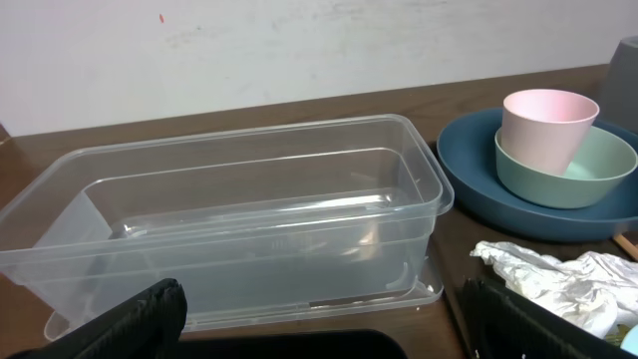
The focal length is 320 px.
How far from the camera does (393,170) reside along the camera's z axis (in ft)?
1.110

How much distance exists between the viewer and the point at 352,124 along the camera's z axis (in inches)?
12.69

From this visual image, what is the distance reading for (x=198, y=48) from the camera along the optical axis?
0.549 metres

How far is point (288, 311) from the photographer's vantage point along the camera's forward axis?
26.6 cm

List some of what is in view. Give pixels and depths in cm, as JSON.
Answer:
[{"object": "tub", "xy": [249, 200], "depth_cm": 36.9}]

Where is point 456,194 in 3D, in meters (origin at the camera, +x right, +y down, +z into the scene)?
(0.131, 0.015, 0.316)

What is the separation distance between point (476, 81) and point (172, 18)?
21.22 inches

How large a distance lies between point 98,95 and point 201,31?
0.234 meters

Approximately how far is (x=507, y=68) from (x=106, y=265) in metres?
0.675

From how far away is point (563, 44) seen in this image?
1.887 ft

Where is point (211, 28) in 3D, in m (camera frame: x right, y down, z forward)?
(-0.182, -0.250, 0.532)

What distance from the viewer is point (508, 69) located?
0.597 m

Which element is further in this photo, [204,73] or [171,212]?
[204,73]

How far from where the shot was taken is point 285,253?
242mm

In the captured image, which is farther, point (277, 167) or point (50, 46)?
point (50, 46)

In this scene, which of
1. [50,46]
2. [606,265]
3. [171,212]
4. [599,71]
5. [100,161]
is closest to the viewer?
[606,265]

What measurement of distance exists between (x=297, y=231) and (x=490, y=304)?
0.522ft

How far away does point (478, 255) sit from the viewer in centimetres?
28.3
